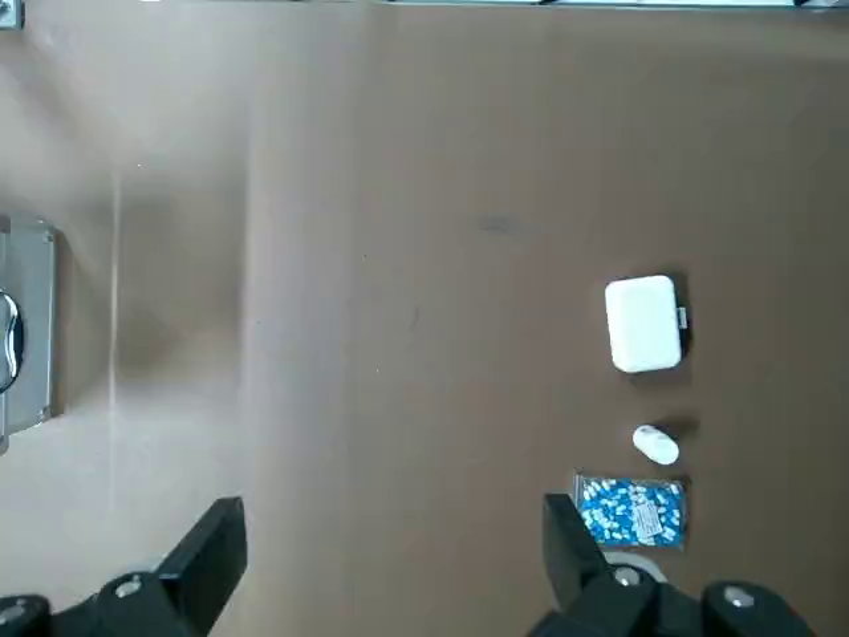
Is the small white box seen at 641,304 more than 0.13 meters wide, edge to edge? True or false?
false
Could you tell me how long the small white box seen at 641,304 is in the real world? (Unit: meters)
0.109 meters
